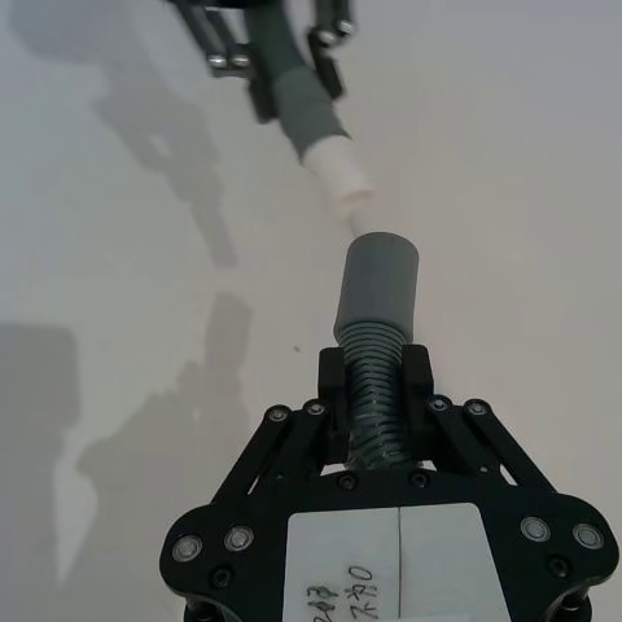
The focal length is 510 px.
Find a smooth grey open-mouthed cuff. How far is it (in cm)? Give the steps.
Position in the image: (380, 287)
Endpoints: (342, 283), (415, 289)
Apparent size = sqrt((415 - 342)^2 + (289 - 283)^2) = 73 px
True size: about 2.5 cm
Depth = focal length * true size / apparent size = 510 * 2.5 / 73 = 17.5 cm
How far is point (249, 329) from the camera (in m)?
0.305
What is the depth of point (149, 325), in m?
0.266
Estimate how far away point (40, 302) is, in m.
0.238
